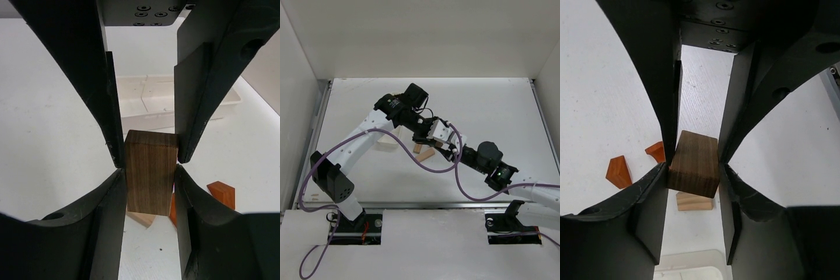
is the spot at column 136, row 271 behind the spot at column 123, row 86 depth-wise no
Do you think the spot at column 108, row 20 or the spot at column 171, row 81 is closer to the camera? the spot at column 108, row 20
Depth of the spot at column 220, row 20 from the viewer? roughly 75 mm
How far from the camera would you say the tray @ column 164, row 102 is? roughly 506 mm
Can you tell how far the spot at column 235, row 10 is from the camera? roughly 67 mm
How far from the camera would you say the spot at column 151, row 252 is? roughly 321 mm
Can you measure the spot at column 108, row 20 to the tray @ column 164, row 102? roughly 393 mm
